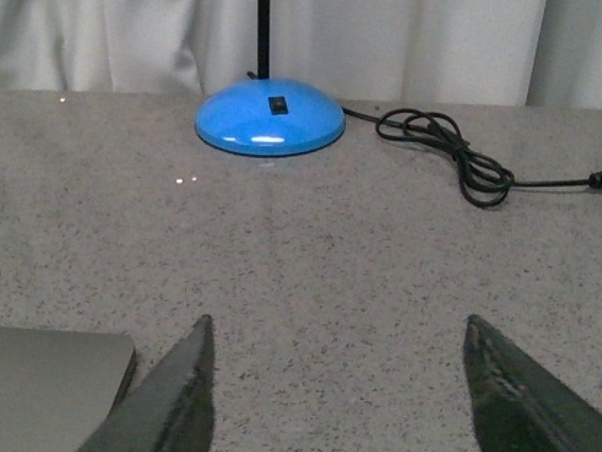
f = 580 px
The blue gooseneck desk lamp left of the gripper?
Yes
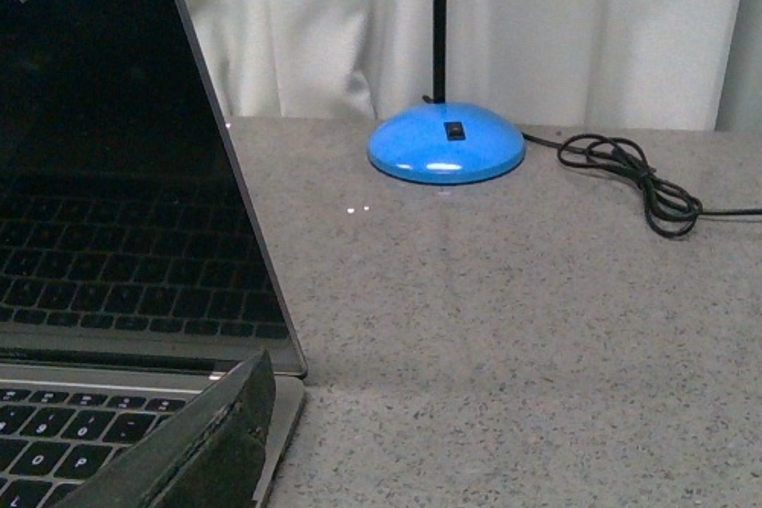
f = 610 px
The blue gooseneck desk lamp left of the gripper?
Yes
